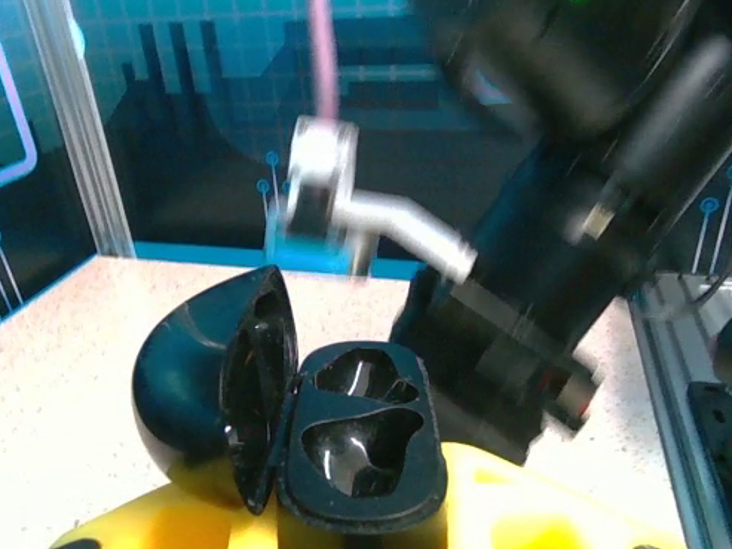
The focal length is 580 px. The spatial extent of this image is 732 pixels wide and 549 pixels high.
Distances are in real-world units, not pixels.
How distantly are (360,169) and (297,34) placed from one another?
0.173m

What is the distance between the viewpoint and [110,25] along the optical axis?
712 millimetres

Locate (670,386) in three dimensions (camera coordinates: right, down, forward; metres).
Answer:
(0.268, 0.099, 0.510)

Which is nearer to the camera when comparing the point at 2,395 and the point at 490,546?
the point at 490,546

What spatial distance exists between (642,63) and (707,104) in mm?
35

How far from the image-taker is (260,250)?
82.1 centimetres

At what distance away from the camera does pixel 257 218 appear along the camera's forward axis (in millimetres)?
796

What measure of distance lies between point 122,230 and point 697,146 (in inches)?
32.10

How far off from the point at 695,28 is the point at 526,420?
12.9 centimetres

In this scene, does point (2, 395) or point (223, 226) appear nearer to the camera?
point (2, 395)

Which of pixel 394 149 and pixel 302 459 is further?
pixel 394 149

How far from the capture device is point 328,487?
63 millimetres

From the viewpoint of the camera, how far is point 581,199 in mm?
187

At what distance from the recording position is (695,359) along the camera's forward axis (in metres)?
0.540

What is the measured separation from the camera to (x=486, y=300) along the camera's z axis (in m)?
0.180

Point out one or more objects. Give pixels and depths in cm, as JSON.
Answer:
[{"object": "open black case", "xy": [360, 456], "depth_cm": 7.5}]

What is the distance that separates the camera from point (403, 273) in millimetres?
734

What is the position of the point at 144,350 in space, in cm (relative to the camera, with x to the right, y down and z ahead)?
(-2.6, 0.9, 6.8)
